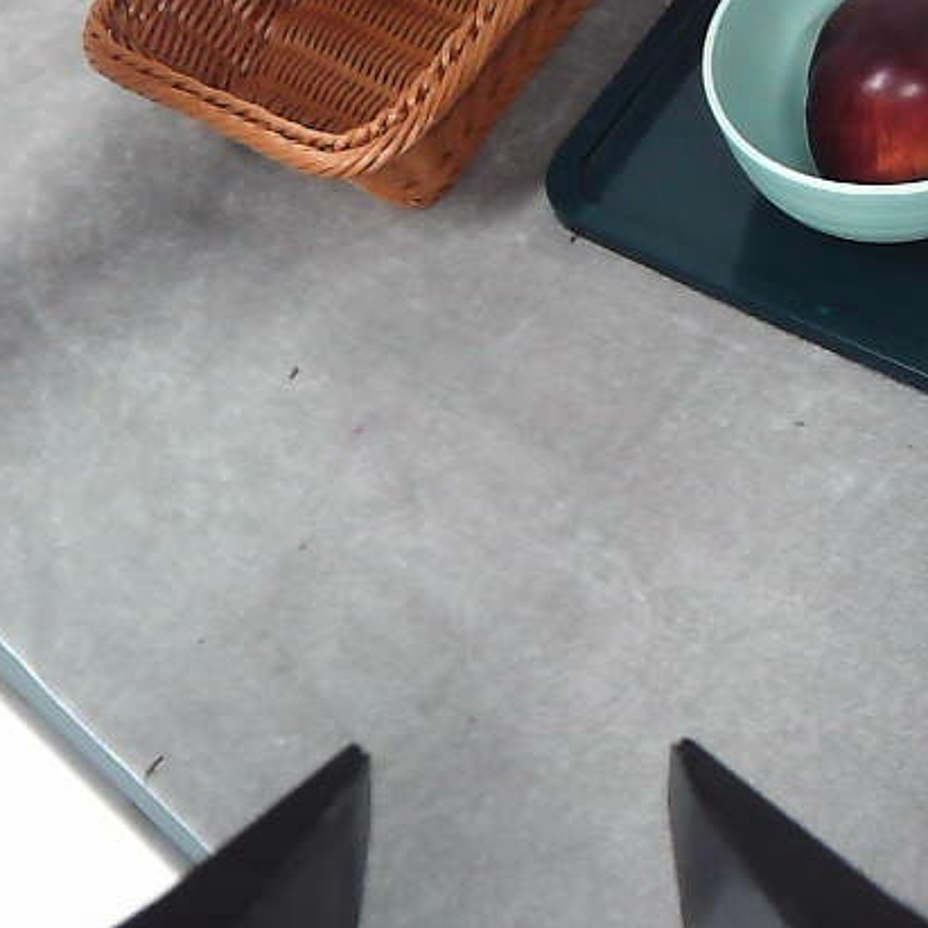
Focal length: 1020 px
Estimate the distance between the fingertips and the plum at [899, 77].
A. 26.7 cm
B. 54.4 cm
A. 26.7 cm
